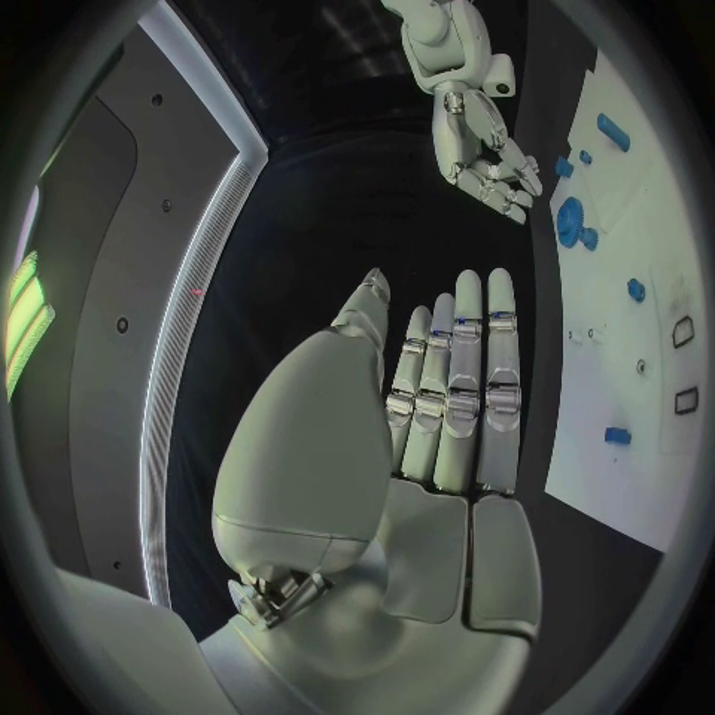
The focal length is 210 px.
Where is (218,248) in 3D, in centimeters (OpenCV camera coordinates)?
(-99.1, -60.8, 111.6)

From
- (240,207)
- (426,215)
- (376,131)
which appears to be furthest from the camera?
(240,207)

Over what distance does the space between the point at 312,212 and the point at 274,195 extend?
0.431m

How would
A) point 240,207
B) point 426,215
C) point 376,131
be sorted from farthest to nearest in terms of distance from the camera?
1. point 240,207
2. point 376,131
3. point 426,215

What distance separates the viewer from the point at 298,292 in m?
0.769

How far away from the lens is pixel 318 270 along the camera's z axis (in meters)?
0.760

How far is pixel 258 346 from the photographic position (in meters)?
0.786

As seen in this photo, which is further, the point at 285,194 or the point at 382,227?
the point at 285,194

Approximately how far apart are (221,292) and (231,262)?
16.3 centimetres

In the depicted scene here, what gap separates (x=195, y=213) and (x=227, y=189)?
27.7 centimetres

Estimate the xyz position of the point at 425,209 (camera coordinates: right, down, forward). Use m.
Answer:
(0.237, -0.442, 0.656)

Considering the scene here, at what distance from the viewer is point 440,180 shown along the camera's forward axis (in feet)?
2.182

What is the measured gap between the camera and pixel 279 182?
3.524ft

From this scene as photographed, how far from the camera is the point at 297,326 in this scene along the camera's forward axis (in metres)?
0.733

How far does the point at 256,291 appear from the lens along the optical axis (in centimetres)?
87.1

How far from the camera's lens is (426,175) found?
0.691 metres

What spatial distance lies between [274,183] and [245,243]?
405 mm

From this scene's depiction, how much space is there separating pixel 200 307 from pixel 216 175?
0.813 meters

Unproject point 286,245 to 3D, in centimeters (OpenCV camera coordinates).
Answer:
(-35.5, -42.8, 86.9)

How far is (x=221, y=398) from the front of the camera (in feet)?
2.670

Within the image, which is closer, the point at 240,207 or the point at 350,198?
the point at 350,198

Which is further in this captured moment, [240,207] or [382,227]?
[240,207]

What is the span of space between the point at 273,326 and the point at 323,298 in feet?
0.792
